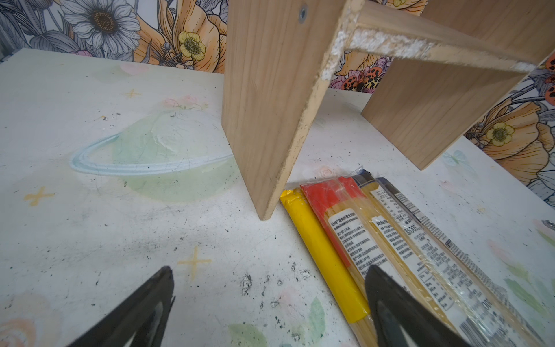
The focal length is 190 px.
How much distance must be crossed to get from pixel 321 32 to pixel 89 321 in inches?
10.69

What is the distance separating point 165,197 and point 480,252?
0.48m

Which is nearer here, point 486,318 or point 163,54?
point 486,318

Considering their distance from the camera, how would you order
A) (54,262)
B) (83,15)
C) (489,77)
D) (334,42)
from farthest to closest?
(83,15)
(489,77)
(54,262)
(334,42)

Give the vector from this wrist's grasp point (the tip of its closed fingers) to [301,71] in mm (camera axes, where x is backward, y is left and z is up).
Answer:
(-46, -23, 115)

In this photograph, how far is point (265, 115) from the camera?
200 mm

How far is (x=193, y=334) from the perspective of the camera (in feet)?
0.57

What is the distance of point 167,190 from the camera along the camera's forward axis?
255mm

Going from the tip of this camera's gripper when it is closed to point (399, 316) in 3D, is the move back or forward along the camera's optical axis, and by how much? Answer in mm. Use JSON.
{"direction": "back", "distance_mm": 22}

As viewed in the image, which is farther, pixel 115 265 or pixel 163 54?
pixel 163 54

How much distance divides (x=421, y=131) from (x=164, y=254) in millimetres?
505

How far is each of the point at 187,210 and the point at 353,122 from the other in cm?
43.4

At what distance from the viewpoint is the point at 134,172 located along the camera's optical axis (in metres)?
0.26

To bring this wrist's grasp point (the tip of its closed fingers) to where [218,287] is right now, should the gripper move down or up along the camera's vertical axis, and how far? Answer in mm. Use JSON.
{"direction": "down", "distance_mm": 64}

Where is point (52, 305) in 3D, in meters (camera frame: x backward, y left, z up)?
(-0.163, 0.182, -0.109)

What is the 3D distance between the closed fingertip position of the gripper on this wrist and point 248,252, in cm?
14.3

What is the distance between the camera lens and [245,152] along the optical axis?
270 mm

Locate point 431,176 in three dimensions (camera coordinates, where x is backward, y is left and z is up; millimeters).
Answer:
(-422, -349, -18)

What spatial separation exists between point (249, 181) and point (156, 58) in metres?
0.41

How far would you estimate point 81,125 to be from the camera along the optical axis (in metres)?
0.29

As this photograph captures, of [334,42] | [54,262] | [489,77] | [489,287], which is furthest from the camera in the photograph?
[489,77]

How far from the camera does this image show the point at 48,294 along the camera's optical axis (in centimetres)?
16.7

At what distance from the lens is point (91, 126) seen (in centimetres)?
29.3

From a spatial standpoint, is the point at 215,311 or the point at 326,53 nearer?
the point at 326,53

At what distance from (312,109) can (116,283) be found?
0.23 metres

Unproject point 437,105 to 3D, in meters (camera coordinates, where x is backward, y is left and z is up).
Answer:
(-0.382, -0.328, 0.113)

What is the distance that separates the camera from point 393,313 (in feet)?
0.25
